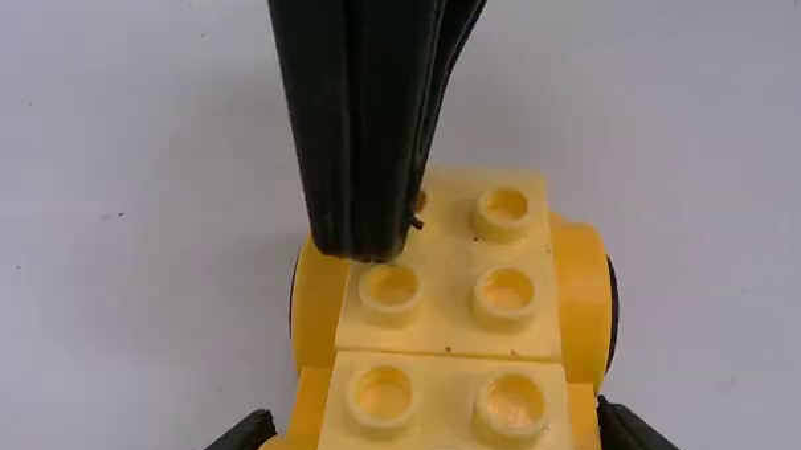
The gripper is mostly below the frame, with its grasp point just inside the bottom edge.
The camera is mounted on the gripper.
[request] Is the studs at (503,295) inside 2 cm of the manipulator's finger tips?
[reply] No.
